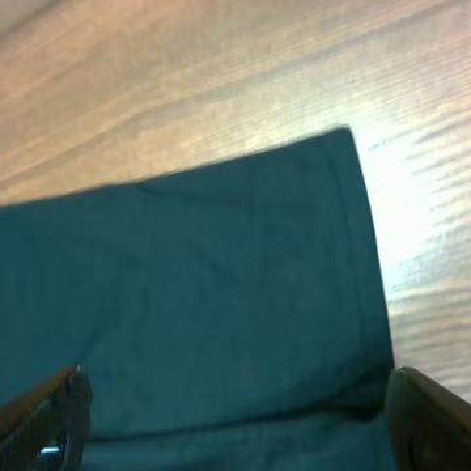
### Determine if the end effector, advanced 11 centimetres along its pointing direction, would still be short of the black T-shirt near (x=186, y=281).
[A] Yes
[B] No
[A] Yes

### I need to line up with the black T-shirt near (x=186, y=281). How far sideways?
[A] 4.6 centimetres to the right
[B] 4.6 centimetres to the left
[B] 4.6 centimetres to the left

